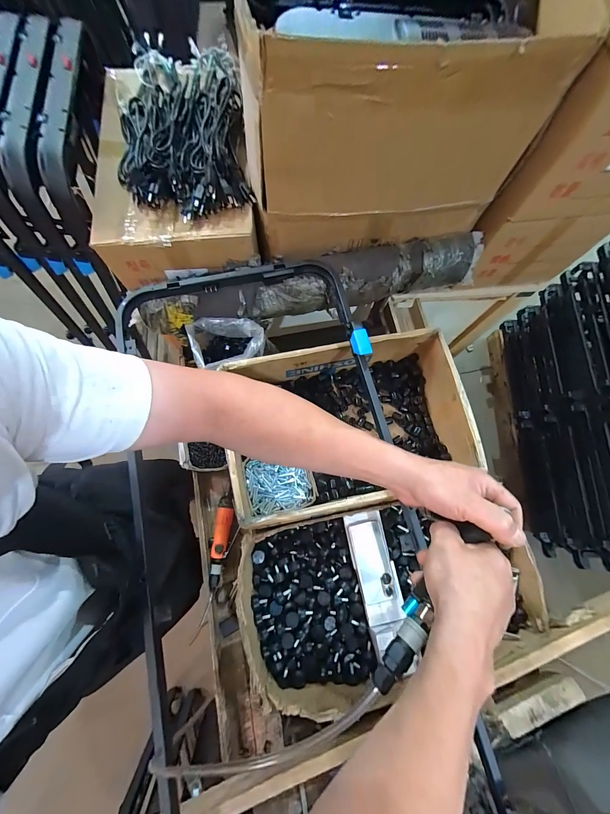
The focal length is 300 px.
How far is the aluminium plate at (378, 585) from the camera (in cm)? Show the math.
Edges: (345, 516), (380, 660)
True size parallel to the image plane ≈ 32.0 cm
Size in the image = √((380 - 345)² + (660 - 516)²) = 148 px
Depth = focal length · true size / size in the image = 300 · 32.0 / 148 = 64.9 cm
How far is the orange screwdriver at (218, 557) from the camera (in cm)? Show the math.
Edges: (229, 492), (206, 609)
True size parallel to the image plane ≈ 29.0 cm
Size in the image = √((229 - 206)² + (609 - 492)²) = 119 px
Depth = focal length · true size / size in the image = 300 · 29.0 / 119 = 73.1 cm
